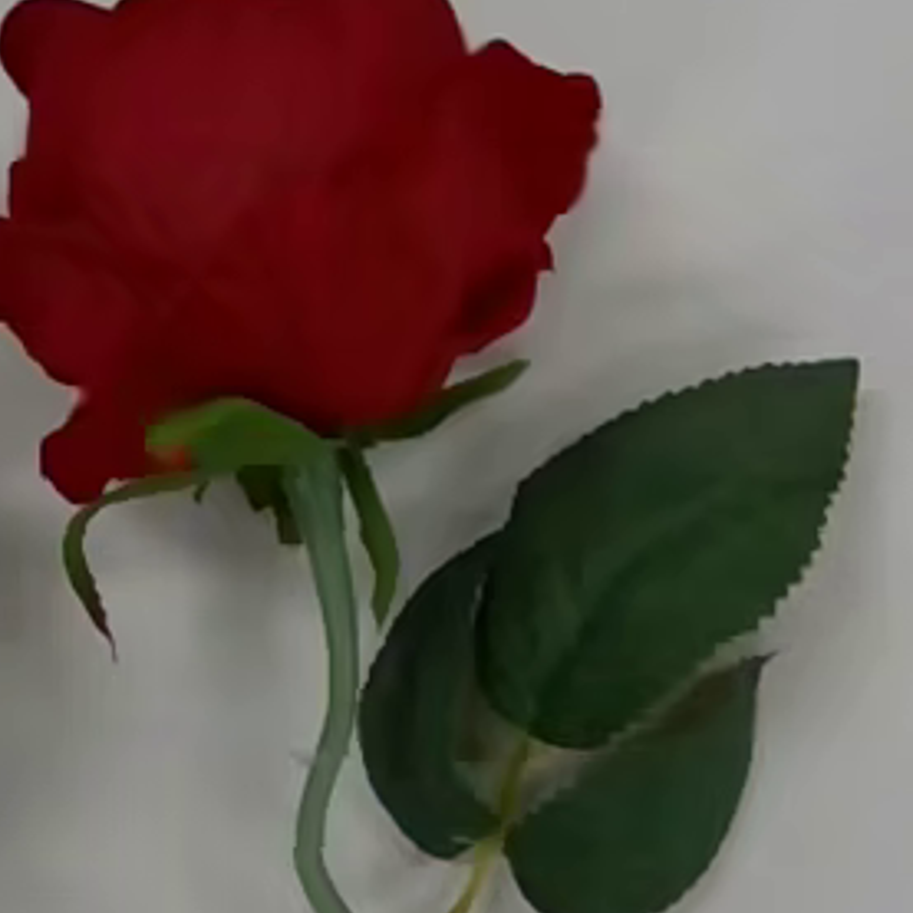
Operator: Report the point-to-point distance between the red flower at pixel (327, 189) and the stem at pixel (318, 499).
[A] 2.7 centimeters
[B] 4.7 centimeters
Robot: [B]
Operator: Give the depth of the red flower at pixel (327, 189) relative to the camera.
[A] 6.3 centimeters
[B] 9.8 centimeters
[C] 23.6 centimeters
[D] 15.2 centimeters
Robot: [D]
Operator: How far does the green leaf at pixel (608, 578) extend at its longest?
[A] 3.8 centimeters
[B] 7.1 centimeters
[C] 1.1 centimeters
[D] 2.0 centimeters
Robot: [B]
